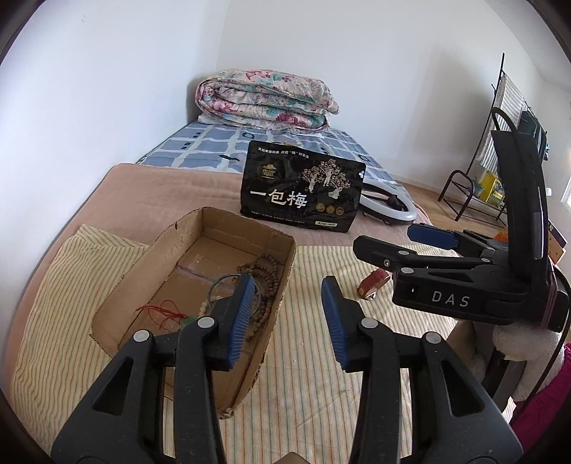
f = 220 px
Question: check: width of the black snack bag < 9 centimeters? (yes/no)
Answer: No.

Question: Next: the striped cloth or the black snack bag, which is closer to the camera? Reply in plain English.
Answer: The striped cloth is nearer the lens.

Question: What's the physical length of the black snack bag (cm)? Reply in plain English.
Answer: 23.6 centimeters.

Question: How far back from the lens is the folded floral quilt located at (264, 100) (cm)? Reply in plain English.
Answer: Close to 98.5 centimeters.

